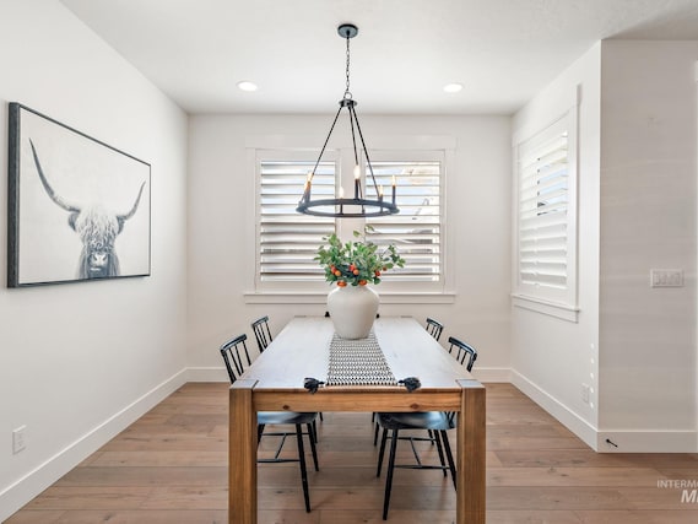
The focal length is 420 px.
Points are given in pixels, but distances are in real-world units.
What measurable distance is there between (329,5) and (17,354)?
8.09 feet

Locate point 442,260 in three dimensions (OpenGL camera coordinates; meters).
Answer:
(0.94, 0.01, -4.26)

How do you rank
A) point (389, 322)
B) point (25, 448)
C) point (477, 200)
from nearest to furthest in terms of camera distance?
point (25, 448), point (389, 322), point (477, 200)

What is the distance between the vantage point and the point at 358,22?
2562 millimetres

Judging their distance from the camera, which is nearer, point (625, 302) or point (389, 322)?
point (625, 302)

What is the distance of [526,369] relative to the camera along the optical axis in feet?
12.8

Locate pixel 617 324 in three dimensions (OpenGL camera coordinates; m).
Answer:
(1.77, -0.41, -2.77)

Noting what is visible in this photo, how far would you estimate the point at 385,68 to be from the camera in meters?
3.17

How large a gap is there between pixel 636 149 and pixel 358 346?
2225 mm

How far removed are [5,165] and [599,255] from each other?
3.41 metres

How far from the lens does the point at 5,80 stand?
204 cm

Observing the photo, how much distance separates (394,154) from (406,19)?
174 cm

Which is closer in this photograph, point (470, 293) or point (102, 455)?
point (102, 455)

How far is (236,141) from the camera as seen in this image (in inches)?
167

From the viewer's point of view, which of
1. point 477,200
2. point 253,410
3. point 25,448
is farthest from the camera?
point 477,200

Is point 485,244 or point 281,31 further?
point 485,244

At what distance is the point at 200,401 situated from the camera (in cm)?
370

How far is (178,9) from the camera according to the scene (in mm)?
2436

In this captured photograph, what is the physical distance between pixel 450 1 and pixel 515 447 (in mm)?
2786

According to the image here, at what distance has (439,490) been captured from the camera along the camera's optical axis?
229 centimetres

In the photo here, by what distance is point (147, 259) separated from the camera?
3417 millimetres

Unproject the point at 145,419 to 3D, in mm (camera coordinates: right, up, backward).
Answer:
(-1590, -1226, -3318)

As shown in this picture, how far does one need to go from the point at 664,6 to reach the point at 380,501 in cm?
314
